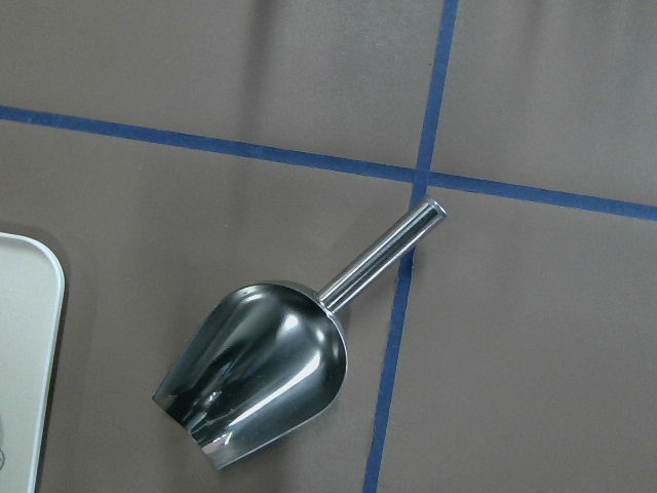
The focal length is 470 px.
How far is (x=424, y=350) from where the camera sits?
340 mm

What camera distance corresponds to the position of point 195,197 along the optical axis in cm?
34.2

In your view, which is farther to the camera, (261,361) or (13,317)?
(13,317)

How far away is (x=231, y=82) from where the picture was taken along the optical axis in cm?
33.9

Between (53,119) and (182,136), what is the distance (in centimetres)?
9.5

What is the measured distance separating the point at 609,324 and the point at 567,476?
11.3cm

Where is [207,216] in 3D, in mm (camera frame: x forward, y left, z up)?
(342, 88, 21)

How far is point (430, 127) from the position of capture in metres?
0.336

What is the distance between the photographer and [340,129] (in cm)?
33.8

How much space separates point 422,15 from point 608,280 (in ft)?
0.749

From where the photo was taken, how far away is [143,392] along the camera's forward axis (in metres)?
0.347

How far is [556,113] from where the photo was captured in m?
0.333

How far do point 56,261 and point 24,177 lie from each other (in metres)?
0.067

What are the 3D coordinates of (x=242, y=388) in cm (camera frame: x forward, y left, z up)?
(32.8, 6.0, -9.9)

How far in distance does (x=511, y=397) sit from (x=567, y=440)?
0.050 m

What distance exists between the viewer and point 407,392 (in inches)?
13.43

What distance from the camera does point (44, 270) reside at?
343 millimetres

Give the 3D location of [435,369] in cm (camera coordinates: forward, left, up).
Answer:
(34.0, -7.6, -8.9)

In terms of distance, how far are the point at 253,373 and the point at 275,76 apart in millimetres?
209
